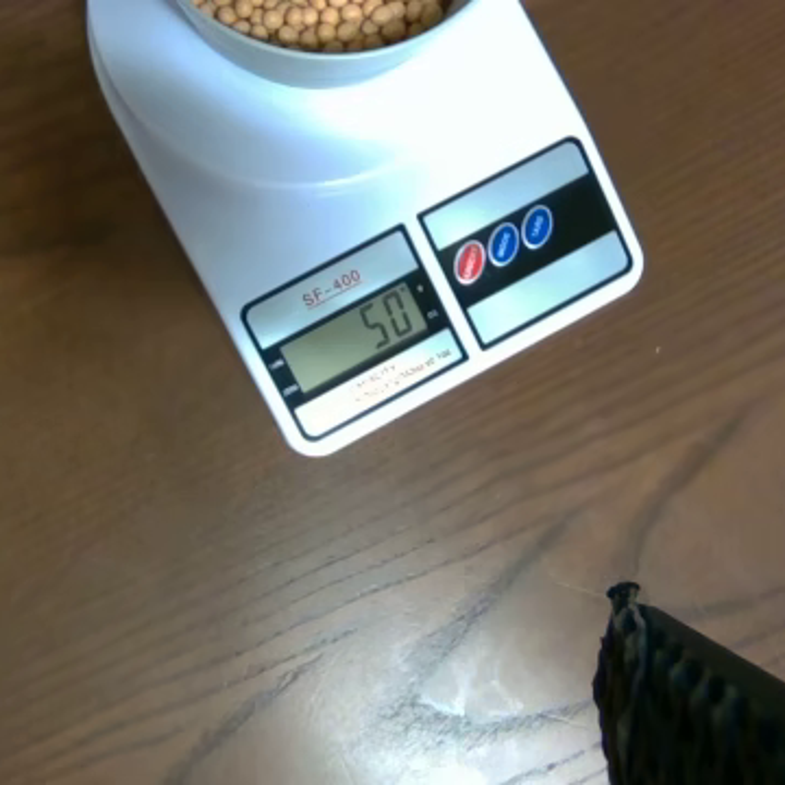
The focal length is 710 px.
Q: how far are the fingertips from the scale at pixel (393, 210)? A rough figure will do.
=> Approx. 191 mm
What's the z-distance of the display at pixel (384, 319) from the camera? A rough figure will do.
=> Approx. 257 mm
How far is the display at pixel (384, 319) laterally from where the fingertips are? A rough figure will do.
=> 33 mm right
